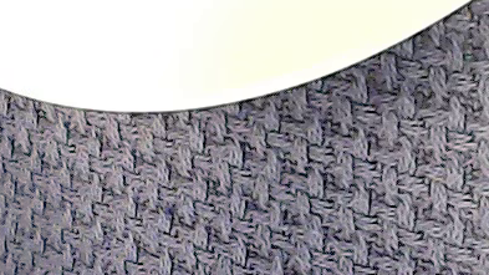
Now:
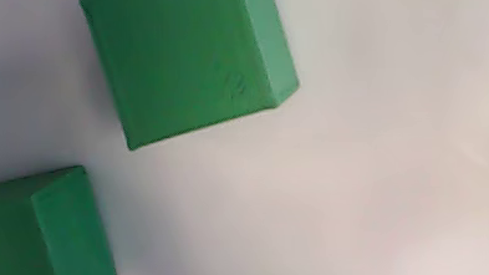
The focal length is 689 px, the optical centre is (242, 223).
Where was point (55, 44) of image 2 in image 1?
out of view
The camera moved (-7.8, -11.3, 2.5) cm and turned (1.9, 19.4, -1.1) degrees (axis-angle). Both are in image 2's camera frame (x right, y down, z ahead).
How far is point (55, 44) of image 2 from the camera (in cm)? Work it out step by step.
Same point in image 1: out of view, so can't triangulate
Estimated depth: about 11.0 cm
